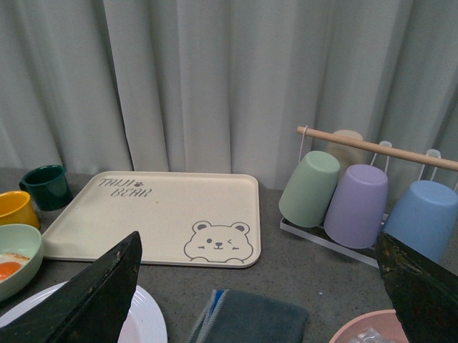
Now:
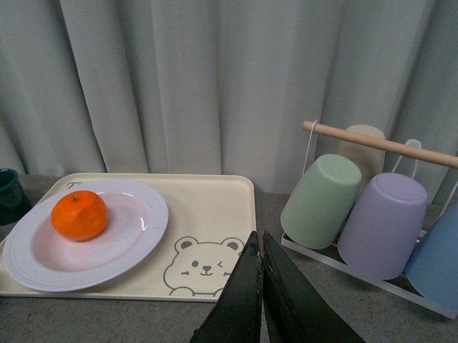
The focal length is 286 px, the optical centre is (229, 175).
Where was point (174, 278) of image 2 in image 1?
[193, 250]
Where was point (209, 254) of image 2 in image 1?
[220, 233]
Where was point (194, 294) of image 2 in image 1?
[208, 262]
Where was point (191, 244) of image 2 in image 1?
[206, 226]
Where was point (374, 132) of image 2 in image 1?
[354, 135]
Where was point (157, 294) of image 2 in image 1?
[179, 261]
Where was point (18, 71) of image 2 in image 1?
[69, 86]
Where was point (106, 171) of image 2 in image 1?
[133, 169]
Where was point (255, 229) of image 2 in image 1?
[258, 216]
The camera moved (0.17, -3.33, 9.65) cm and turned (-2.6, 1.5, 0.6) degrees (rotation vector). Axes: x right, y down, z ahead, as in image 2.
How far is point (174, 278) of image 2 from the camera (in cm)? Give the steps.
Same point in image 1: (193, 250)
Lens distortion: small
Corrected for the turn = (193, 250) rotated by (2.6, -1.5, -0.6) degrees = (187, 237)
Disparity in y = 237 - 278 = -41 px
Pixels from centre = 237 - 175 = 62 px
Depth = (focal length · move down - pixels from centre · move ahead) / disparity = (286 · (-3.33) - 62 · 9.65) / (-41) = (-952.38 - 598.3) / (-41) = -1550.68 / (-41) = 37.8 cm
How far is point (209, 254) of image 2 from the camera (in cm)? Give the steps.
Same point in image 1: (220, 233)
Lens distortion: small
Corrected for the turn = (220, 233) rotated by (2.6, -1.5, -0.6) degrees = (213, 220)
Disparity in y = 220 - 254 = -34 px
Pixels from centre = 220 - 175 = 45 px
Depth = (focal length · move down - pixels from centre · move ahead) / disparity = (286 · (-3.33) - 45 · 9.65) / (-34) = (-952.38 - 434.25) / (-34) = -1386.63 / (-34) = 40.8 cm
